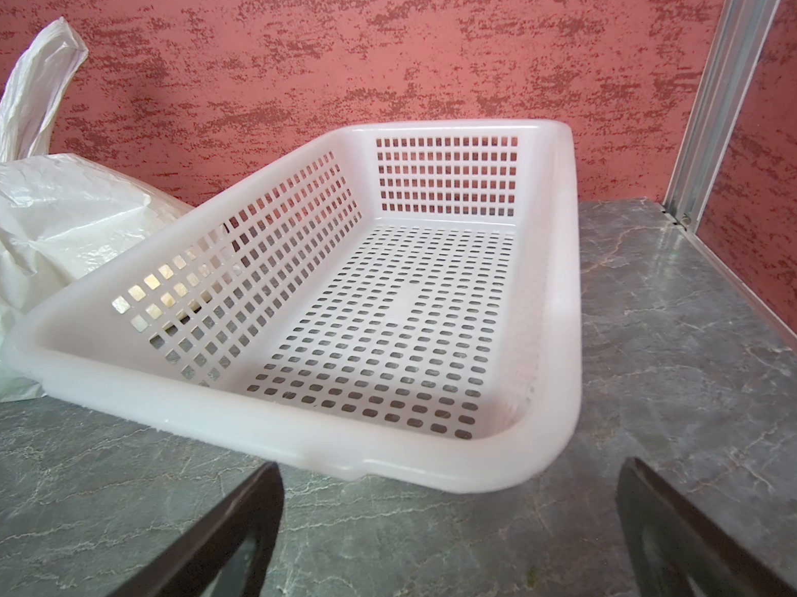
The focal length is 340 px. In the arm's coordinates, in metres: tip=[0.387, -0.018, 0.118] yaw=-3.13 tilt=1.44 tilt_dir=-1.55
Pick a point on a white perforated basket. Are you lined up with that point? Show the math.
White perforated basket: pixel (332, 443)
Spot straight below the gripper: (448, 491)
Gap right in the image: about -0.038 m
Gap up in the image: about 0.015 m
Image right, in the arm's axes = (cos(yaw), sin(yaw)) = (cos(-3.13), sin(-3.13)) = (-1.000, -0.012)
Image up, in the arm's axes = (-sin(yaw), cos(yaw)) = (0.012, -1.000)
Move = gap right * image right + gap up * image up = -0.038 * (-1.000, -0.012) + 0.015 * (0.012, -1.000) = (0.038, -0.015) m
New position = tip + move = (0.387, -0.018) + (0.038, -0.015) = (0.425, -0.033) m
Length of the move = sqrt(0.038^2 + (-0.015)^2) = 0.041 m
Lined up (within 0.02 m)? 0.041 >= 0.02, so no
